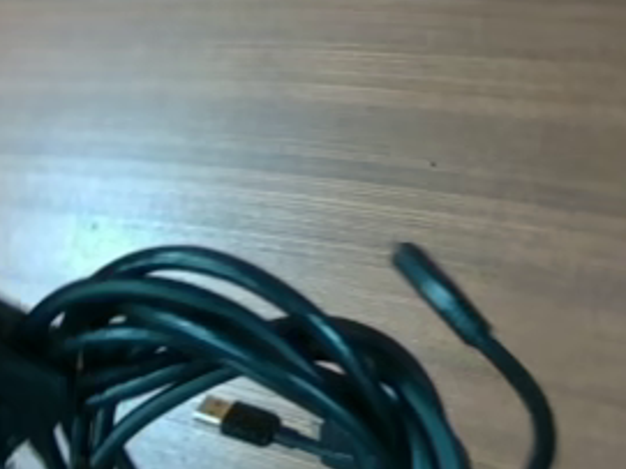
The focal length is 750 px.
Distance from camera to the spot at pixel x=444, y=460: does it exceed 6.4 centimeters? Yes.
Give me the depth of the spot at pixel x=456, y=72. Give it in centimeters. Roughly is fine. 47
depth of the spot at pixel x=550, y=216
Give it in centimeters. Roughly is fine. 43
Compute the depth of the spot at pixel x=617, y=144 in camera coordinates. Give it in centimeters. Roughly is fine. 43
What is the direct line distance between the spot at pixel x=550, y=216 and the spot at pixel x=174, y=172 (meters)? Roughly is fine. 0.24
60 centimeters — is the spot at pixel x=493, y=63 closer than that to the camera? Yes.
